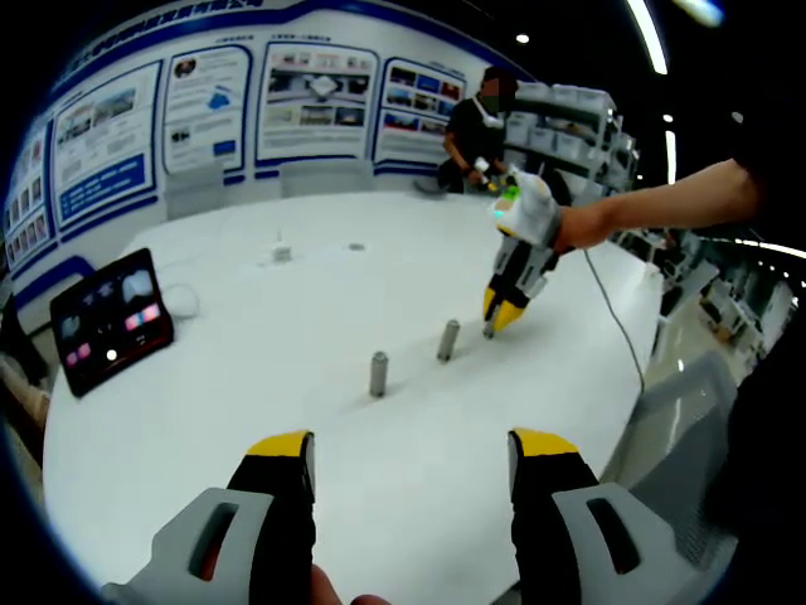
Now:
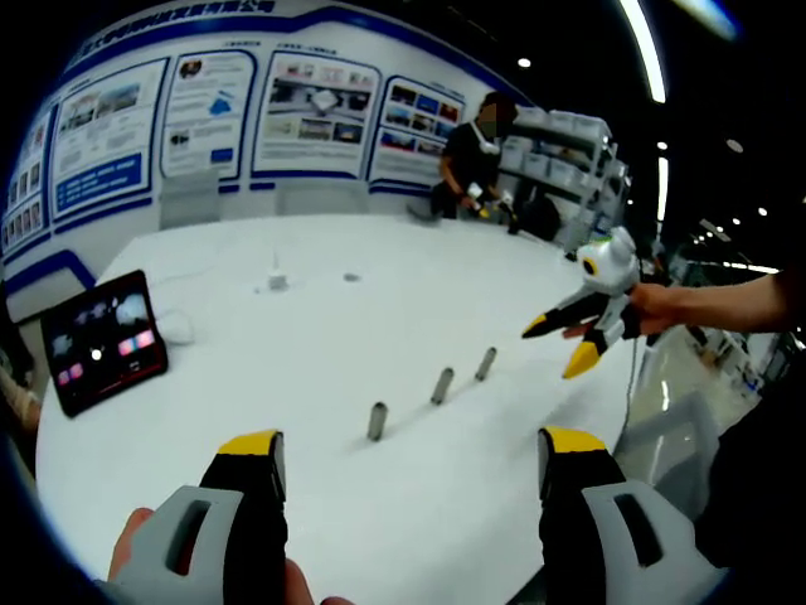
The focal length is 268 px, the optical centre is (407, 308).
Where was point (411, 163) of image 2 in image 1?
[415, 142]
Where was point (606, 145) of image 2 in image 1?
[611, 118]
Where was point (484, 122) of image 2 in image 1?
[485, 97]
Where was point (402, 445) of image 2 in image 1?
[407, 403]
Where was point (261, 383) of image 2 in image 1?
[263, 347]
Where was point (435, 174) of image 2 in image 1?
[441, 153]
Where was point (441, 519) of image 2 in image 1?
[447, 482]
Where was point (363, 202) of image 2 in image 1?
[368, 181]
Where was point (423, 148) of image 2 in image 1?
[427, 127]
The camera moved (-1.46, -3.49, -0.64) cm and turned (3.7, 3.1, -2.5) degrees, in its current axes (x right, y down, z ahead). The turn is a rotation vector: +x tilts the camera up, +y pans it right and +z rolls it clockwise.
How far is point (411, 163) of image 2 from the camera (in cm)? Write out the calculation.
In image 1: (415, 142)
Lens distortion: too large to triangulate
Estimated depth ≈ 230.2 cm
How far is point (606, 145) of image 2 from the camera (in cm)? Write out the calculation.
In image 1: (611, 118)
Lens distortion: too large to triangulate
Estimated depth ≈ 167.5 cm
